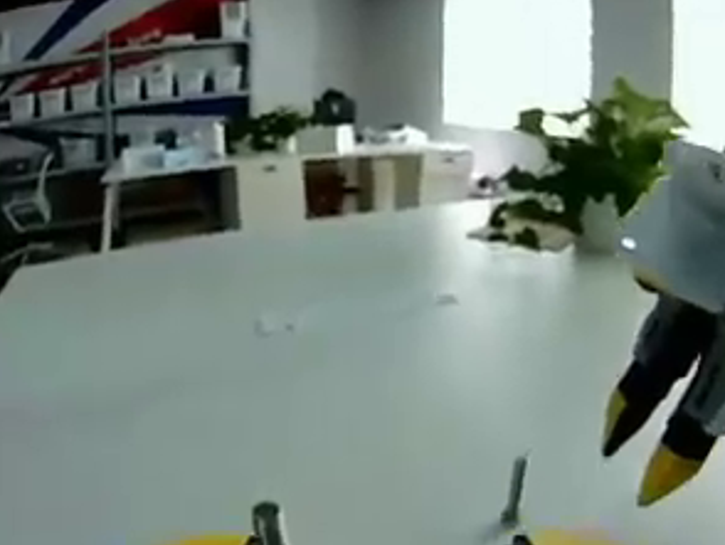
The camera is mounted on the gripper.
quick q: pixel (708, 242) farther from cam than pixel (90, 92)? no
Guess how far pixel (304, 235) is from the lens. Maybe 1.15m.
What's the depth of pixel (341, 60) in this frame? 5.64m or so.
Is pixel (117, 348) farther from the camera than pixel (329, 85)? no
